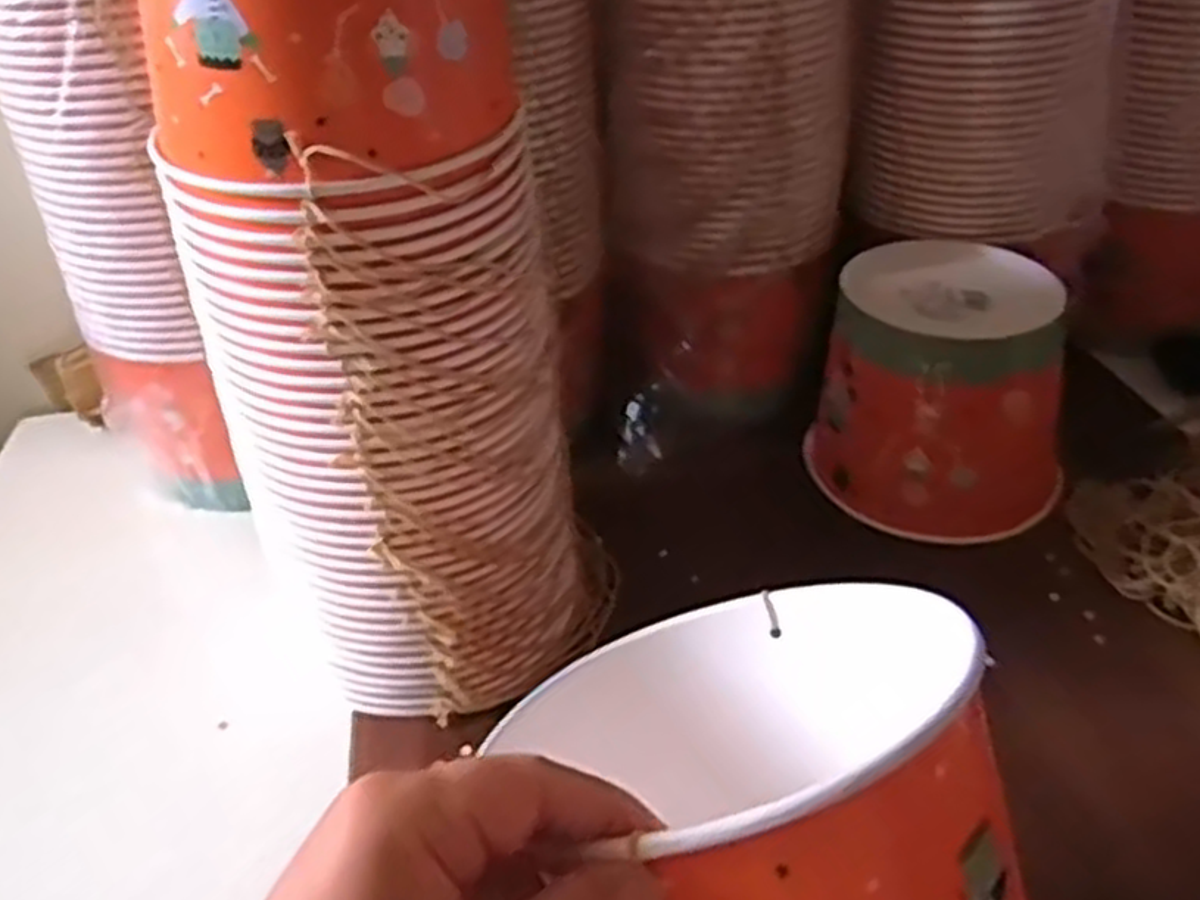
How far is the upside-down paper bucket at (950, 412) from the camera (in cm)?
63.8
